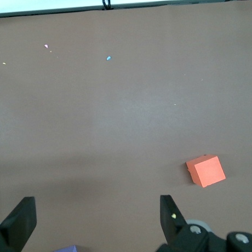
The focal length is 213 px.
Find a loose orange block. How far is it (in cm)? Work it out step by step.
Pixel: (206, 170)
Endpoints: (191, 176), (220, 164)
Apparent size = sqrt((220 - 191)**2 + (176 - 164)**2) = 31 px
Real size ~ 7.9 cm
Depth = focal length * real size / apparent size = 213 * 7.9 / 31 = 54.3 cm
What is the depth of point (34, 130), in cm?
57.5
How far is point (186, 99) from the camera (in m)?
0.580
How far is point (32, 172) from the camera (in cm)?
57.0
